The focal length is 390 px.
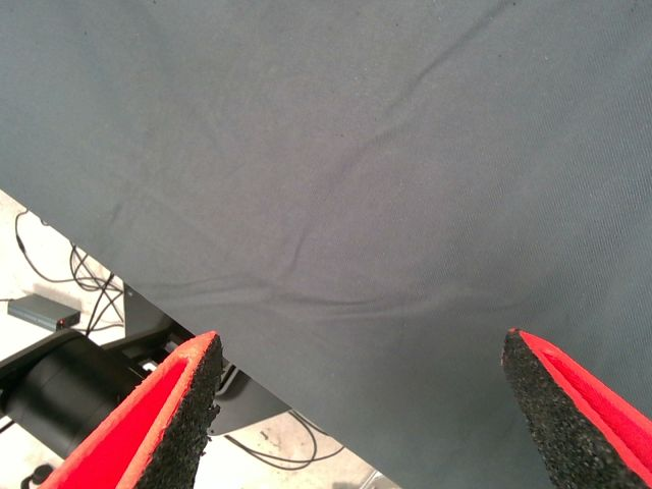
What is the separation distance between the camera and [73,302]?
137.4 centimetres

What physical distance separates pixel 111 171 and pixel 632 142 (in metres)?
0.29

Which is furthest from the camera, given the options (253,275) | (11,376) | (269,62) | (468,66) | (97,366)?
(97,366)

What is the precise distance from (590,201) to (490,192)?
48 mm

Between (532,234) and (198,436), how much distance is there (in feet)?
0.61

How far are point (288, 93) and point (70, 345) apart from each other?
47.2cm

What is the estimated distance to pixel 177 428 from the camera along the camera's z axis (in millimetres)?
69

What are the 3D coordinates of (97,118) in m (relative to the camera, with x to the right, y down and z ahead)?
(-0.146, -0.084, 0.244)

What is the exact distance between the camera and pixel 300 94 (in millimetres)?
215

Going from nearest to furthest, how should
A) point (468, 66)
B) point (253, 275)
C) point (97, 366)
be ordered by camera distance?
point (468, 66) → point (253, 275) → point (97, 366)

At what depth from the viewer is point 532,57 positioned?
18.8 centimetres

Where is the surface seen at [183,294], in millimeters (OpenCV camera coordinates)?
(-94, 28, 255)

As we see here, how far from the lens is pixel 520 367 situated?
9.0 cm

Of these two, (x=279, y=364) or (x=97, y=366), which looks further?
(x=97, y=366)

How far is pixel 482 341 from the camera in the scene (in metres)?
0.22

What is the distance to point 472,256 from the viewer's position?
0.695 feet

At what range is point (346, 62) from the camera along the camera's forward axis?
0.21m

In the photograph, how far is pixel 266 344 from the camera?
0.819 feet

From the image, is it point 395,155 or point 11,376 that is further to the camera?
point 11,376

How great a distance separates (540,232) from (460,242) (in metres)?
0.04

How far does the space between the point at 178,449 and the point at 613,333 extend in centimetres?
22.0

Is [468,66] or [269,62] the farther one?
[269,62]

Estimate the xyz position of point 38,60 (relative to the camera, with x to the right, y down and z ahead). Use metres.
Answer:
(-0.184, -0.121, 0.245)
